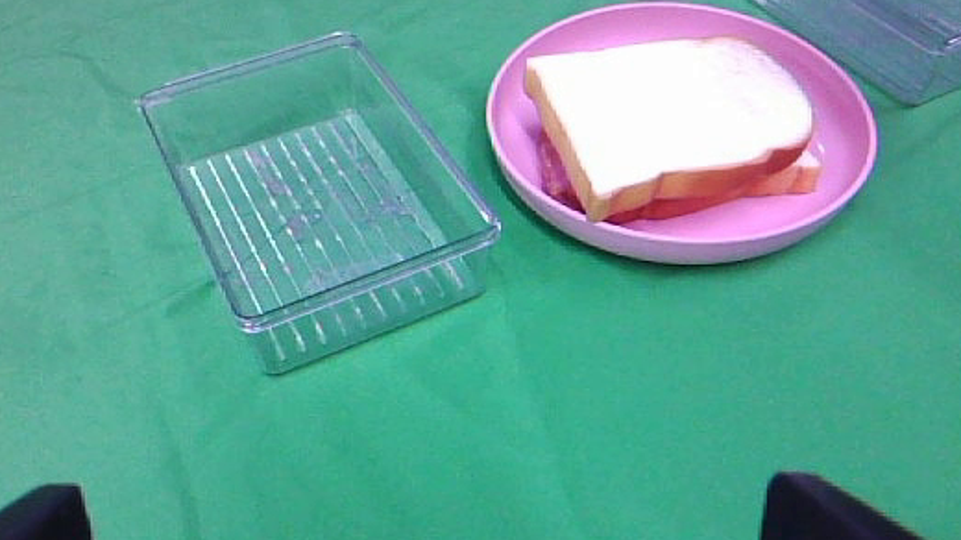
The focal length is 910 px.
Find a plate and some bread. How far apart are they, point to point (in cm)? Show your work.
Plate: pixel (745, 228), depth ≈ 48.4 cm
Bread: pixel (668, 121), depth ≈ 49.1 cm
Offset in the image plane ≈ 7.0 cm
Depth offset = 49.1 - 48.4 = 0.7 cm
Distance = √(offset in the image plane² + depth offset²) = √(7.0² + 0.7²) = 7.0 cm
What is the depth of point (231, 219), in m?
0.51
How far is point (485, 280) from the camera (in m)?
0.46
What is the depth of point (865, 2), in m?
0.55
